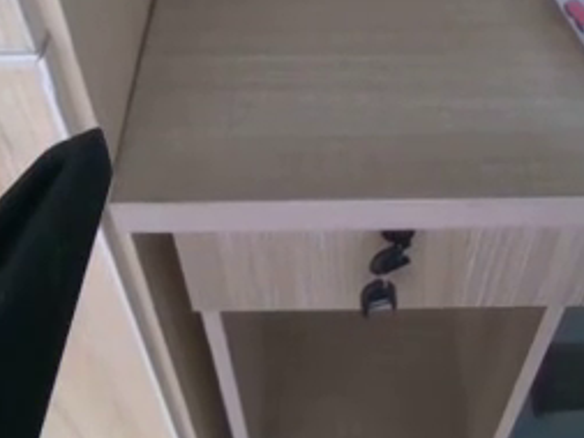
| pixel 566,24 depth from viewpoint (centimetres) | 54.2 |
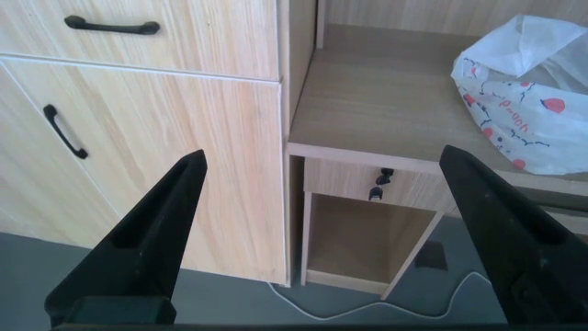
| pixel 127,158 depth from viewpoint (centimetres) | 63.1 |
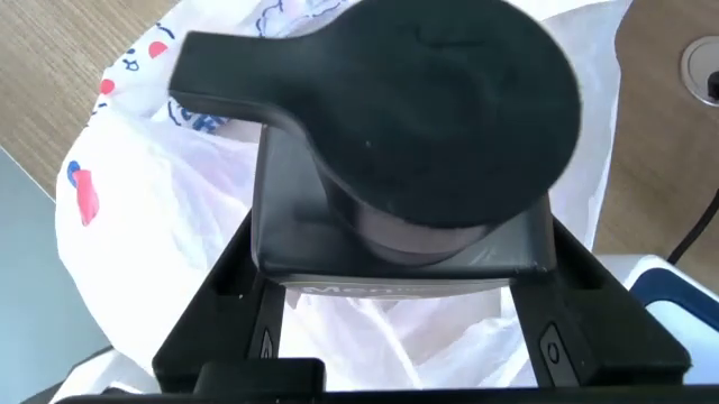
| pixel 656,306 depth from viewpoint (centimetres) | 16.8 |
